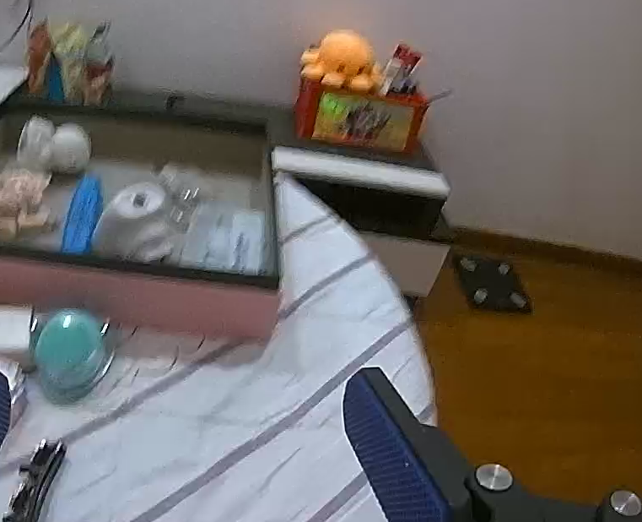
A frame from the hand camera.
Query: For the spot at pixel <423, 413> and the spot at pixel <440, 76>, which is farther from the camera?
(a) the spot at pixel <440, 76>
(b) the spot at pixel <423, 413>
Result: (a) the spot at pixel <440, 76>
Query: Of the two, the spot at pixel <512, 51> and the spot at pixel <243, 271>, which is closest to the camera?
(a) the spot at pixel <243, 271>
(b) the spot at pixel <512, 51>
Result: (a) the spot at pixel <243, 271>
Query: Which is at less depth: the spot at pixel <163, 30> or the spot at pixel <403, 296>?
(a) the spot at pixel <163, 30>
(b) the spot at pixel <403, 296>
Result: (a) the spot at pixel <163, 30>
